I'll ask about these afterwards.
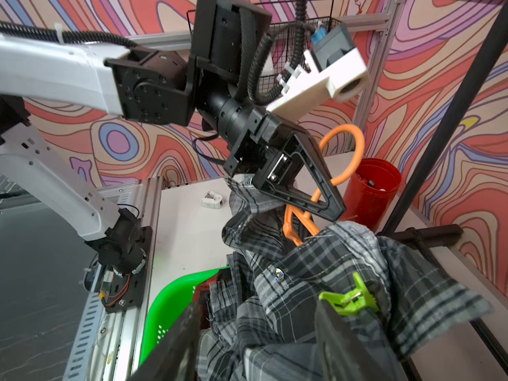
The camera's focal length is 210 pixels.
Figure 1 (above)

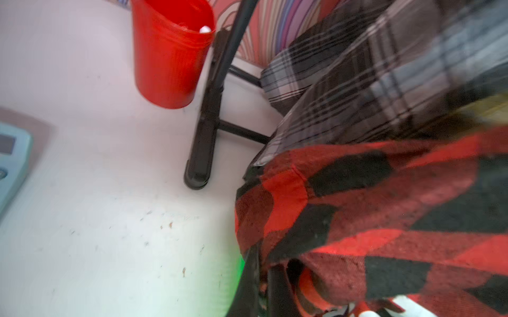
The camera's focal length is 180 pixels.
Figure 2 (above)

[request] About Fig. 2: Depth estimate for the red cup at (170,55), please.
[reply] Roughly 24.5 centimetres.
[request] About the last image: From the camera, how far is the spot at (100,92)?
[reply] Roughly 29.0 centimetres.
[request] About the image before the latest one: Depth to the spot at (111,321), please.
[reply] Roughly 43.7 centimetres.
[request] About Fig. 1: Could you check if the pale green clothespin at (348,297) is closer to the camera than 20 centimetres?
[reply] Yep.
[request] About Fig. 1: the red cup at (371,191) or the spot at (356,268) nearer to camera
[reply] The spot at (356,268).
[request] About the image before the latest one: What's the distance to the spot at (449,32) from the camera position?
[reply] Roughly 47.0 centimetres.
